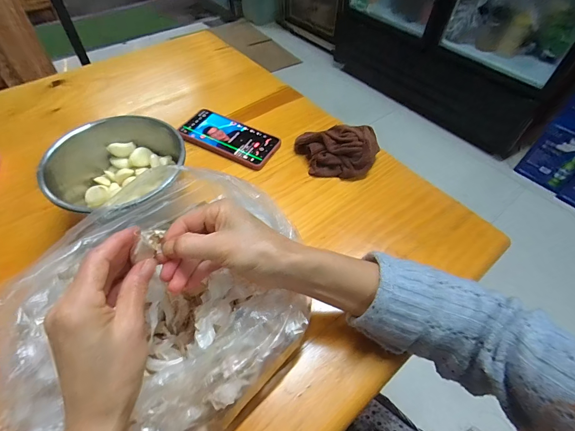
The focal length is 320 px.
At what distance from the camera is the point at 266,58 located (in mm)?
2164

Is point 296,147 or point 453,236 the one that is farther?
point 296,147

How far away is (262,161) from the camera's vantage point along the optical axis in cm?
49.0

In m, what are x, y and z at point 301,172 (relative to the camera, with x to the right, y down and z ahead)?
(0.022, -0.067, 0.494)

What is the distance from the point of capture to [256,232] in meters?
0.27

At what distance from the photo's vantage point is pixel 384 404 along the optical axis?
0.54 meters

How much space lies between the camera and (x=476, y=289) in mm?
302

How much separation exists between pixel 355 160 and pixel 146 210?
29.1cm

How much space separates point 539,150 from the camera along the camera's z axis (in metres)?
1.48

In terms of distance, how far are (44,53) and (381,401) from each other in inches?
52.45

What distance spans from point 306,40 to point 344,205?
219.6 cm

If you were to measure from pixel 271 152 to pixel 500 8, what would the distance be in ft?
5.29

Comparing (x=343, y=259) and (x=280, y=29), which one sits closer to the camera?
(x=343, y=259)

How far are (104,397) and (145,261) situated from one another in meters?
0.10

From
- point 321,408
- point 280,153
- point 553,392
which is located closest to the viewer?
point 553,392

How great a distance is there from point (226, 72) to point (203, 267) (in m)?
0.49

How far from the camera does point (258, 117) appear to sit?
568mm

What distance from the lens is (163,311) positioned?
1.044 ft

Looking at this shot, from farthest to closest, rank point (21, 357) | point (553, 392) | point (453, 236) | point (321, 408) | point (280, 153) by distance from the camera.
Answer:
point (280, 153) > point (453, 236) > point (321, 408) > point (21, 357) > point (553, 392)

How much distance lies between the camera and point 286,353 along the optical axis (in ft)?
0.97

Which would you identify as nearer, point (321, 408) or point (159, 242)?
point (159, 242)

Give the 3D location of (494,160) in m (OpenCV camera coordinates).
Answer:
(1.014, -0.271, 1.560)

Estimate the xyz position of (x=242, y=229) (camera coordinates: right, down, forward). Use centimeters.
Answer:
(-3.8, 1.2, 27.1)
